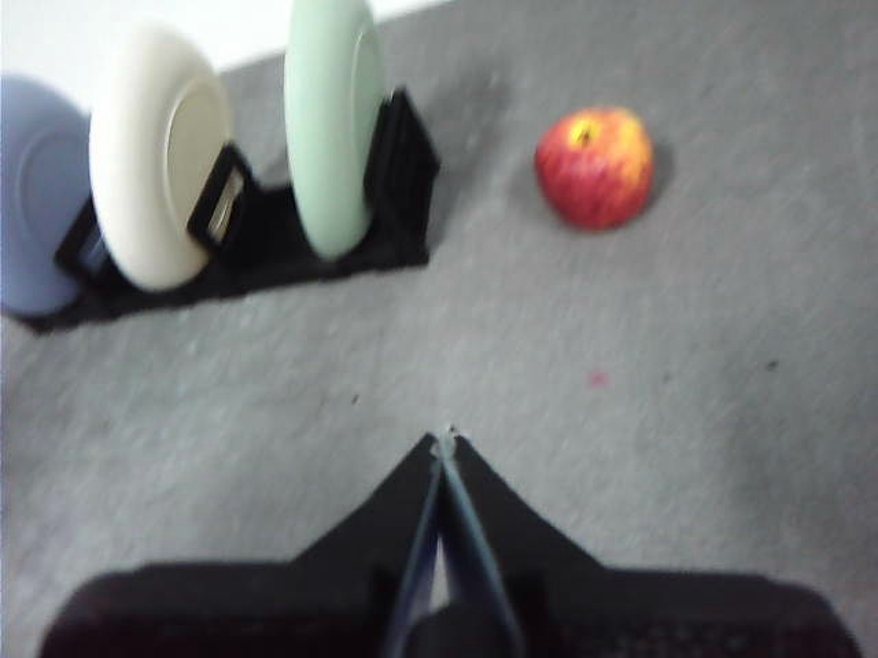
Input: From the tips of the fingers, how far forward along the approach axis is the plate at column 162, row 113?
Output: Approximately 34 cm
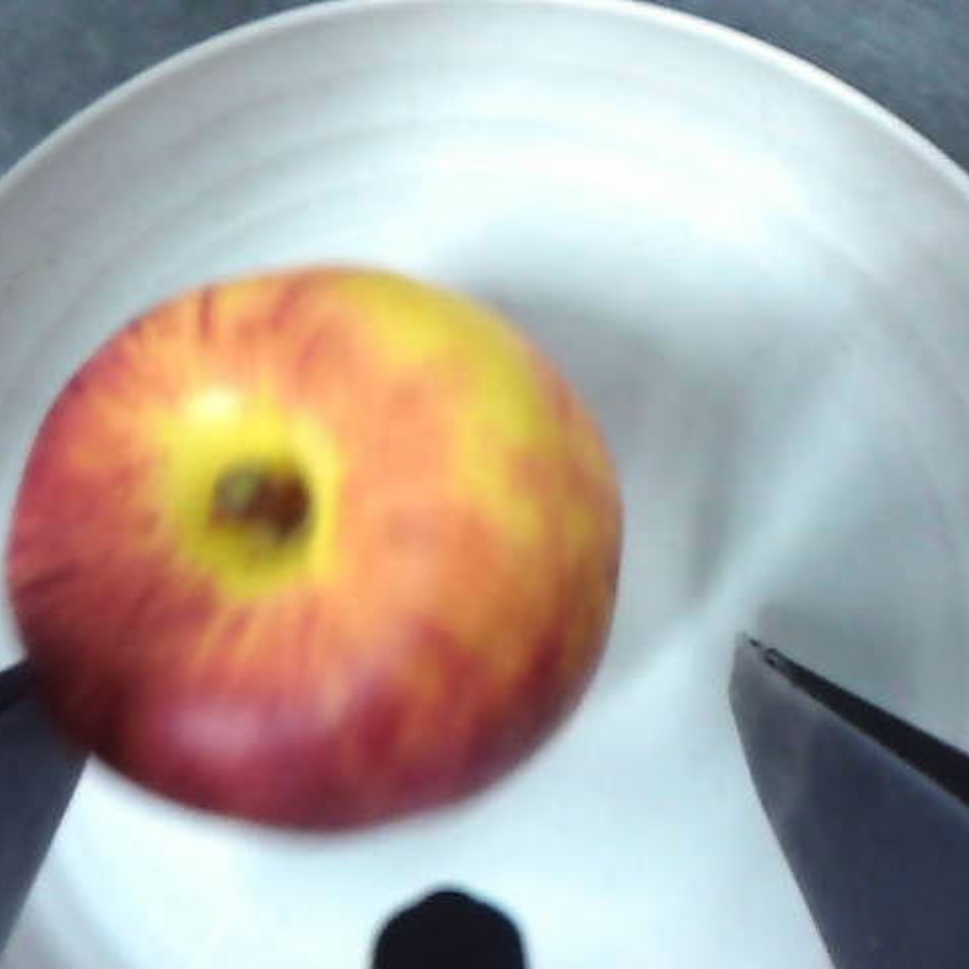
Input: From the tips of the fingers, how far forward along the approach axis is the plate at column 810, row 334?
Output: Approximately 3 cm
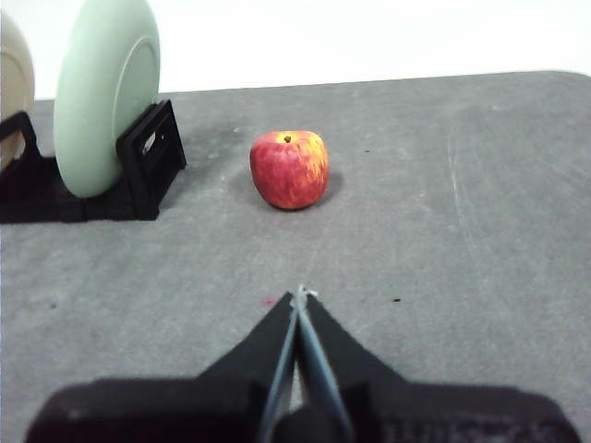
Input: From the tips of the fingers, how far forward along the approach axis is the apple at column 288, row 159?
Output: Approximately 25 cm
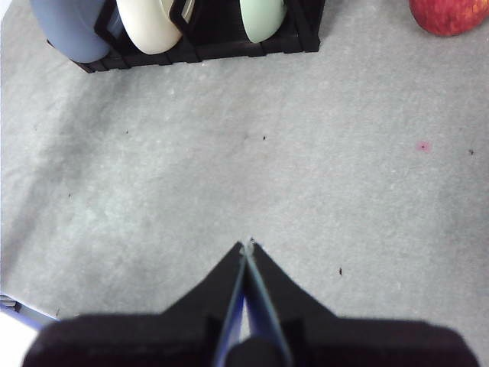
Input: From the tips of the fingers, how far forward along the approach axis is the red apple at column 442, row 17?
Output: Approximately 23 cm
